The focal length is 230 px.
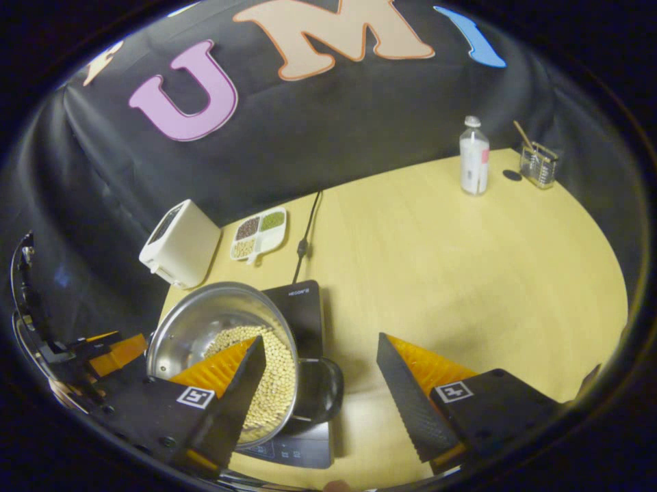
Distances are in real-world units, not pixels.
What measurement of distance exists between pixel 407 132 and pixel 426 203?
0.718 ft

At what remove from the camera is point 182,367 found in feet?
0.793

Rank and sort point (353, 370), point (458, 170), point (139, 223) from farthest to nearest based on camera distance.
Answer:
1. point (139, 223)
2. point (458, 170)
3. point (353, 370)

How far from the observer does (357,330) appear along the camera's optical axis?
30.2cm

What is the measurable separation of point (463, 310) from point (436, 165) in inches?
17.69

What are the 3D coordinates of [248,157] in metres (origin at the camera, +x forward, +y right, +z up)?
(0.488, -0.200, 0.256)

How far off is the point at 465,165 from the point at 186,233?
2.182ft

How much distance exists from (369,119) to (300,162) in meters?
0.213

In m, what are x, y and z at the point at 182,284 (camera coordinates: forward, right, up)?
(0.445, -0.357, -0.106)

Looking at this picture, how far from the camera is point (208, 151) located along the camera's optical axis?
454mm

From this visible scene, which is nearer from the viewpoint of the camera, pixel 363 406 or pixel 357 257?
pixel 363 406

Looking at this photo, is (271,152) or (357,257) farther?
(271,152)

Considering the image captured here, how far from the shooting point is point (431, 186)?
0.467 metres

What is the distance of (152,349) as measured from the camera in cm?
21.8

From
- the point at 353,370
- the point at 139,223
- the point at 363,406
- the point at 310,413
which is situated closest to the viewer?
the point at 310,413

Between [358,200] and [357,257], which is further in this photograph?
[358,200]

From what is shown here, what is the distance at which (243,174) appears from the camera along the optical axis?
527 millimetres

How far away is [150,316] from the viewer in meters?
0.548

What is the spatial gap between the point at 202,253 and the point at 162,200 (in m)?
0.266

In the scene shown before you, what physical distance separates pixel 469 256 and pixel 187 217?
645mm

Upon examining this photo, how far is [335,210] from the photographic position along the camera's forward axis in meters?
0.519

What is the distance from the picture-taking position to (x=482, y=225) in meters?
0.345

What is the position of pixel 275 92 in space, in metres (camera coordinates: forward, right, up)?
(0.357, -0.109, 0.383)
